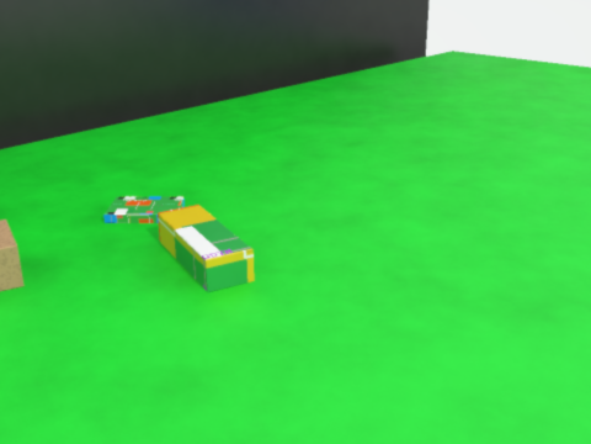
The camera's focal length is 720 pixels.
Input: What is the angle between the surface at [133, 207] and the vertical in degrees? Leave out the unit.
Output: 89
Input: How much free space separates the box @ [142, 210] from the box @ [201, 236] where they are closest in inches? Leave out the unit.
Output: 1.3
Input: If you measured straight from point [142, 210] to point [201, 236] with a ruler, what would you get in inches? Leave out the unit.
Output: 4.8
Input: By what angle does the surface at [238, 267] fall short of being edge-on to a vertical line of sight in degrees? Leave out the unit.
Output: 0
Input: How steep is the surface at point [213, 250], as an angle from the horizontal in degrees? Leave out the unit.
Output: 1
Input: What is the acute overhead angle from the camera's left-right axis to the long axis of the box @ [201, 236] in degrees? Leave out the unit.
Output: 61
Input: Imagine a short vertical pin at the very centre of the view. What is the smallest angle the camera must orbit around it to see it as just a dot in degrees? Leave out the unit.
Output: 68
